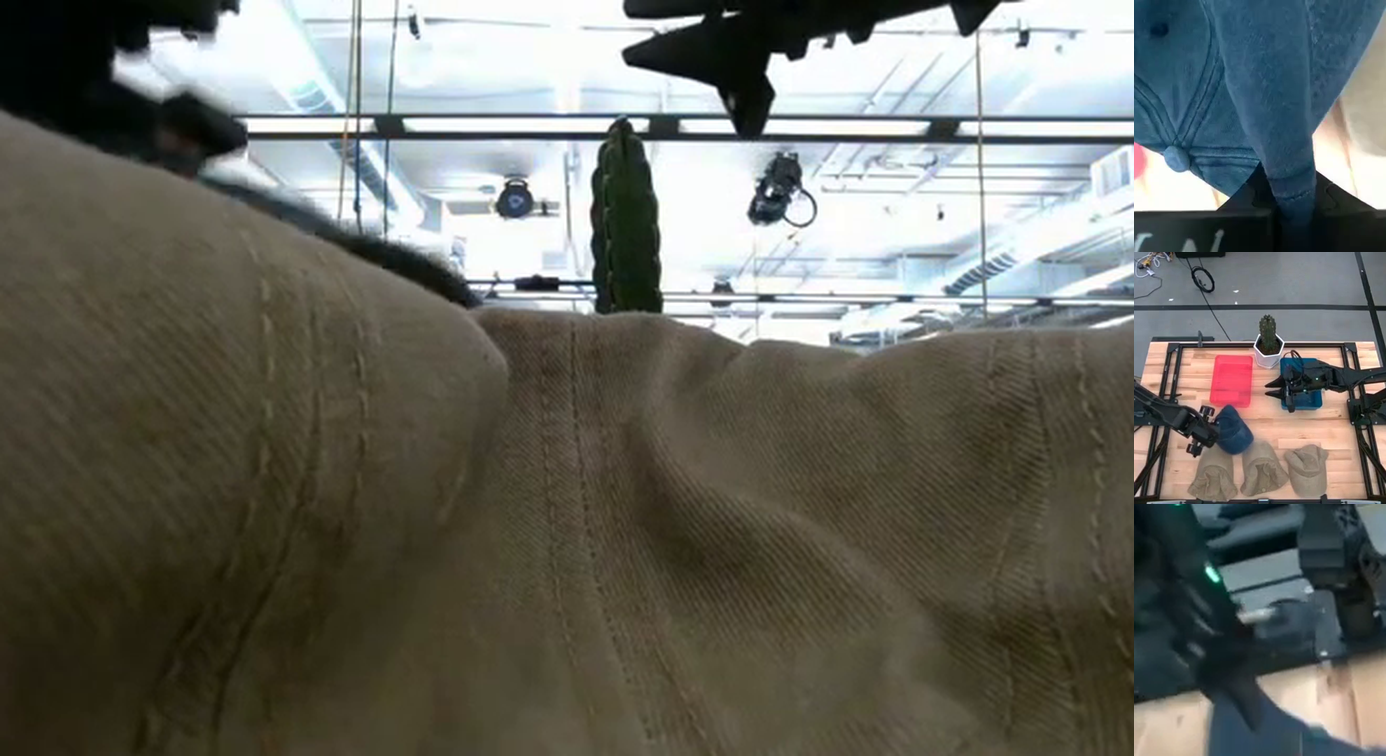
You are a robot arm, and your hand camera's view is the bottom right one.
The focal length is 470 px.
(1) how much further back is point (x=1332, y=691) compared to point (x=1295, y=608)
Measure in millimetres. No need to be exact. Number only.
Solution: 192
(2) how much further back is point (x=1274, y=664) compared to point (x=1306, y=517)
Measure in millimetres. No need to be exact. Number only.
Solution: 104
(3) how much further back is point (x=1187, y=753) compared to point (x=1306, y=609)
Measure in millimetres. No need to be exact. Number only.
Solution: 183
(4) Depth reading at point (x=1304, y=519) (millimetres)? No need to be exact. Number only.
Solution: 527
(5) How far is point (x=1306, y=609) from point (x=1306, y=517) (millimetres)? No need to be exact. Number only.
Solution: 189
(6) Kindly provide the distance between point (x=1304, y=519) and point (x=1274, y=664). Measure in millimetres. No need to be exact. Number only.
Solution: 200
